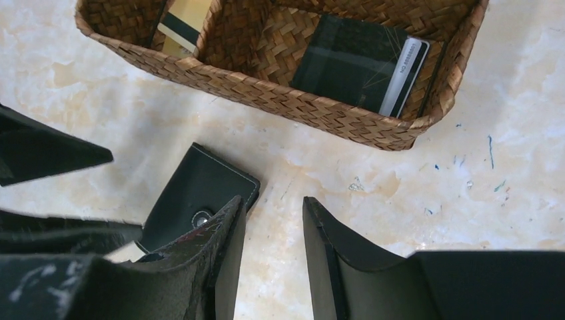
Input: Give the sideways direction in the photo in which the card holder located at 206,181 must be moved to align with the gripper.
Output: right
Input: Looking at this image, if the gripper moves 40 cm forward, will the fingertips travel beyond the wicker tray located at 254,39? Yes or no?
Output: yes
Input: Would the gripper be moving toward the wicker tray located at 254,39 if it shifted to the right? Yes or no?
Output: no
Input: Considering only the image's vertical axis, to reach the card holder located at 206,181, which way does the wicker tray located at 254,39 need to move?
Output: down
